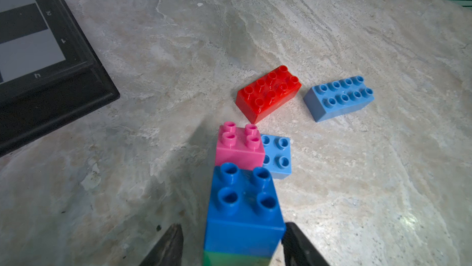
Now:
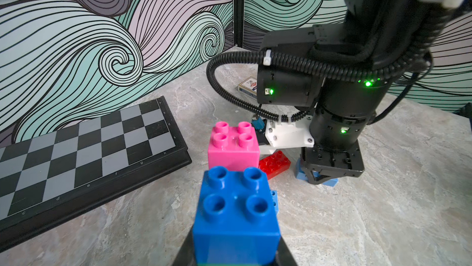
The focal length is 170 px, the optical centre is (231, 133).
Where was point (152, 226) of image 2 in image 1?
[40, 232]
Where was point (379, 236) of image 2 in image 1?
[425, 185]
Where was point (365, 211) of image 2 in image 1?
[405, 151]
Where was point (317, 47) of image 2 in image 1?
moved
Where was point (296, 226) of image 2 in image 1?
[315, 188]
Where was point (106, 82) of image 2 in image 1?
out of view
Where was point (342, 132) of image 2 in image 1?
moved
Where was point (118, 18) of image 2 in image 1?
out of view
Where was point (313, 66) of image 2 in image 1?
moved
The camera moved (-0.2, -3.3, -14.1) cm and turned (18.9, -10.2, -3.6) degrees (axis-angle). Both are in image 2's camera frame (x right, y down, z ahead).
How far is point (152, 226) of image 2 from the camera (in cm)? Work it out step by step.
Match in image 1: (40, 232)
Lens distortion: small, but non-square pixels can throw off triangulation
Estimated depth ≈ 26.2 cm
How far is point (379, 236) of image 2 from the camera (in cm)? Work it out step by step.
Match in image 1: (425, 185)
Lens distortion: small, but non-square pixels can throw off triangulation
Estimated depth ≈ 24.8 cm
